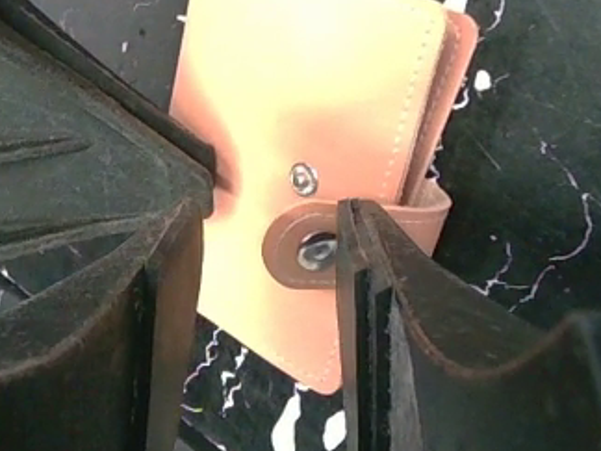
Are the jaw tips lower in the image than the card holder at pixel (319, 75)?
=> Yes.
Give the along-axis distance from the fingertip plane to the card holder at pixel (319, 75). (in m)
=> It's 0.037 m.
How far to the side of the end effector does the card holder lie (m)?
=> It comes to 0.012 m right.
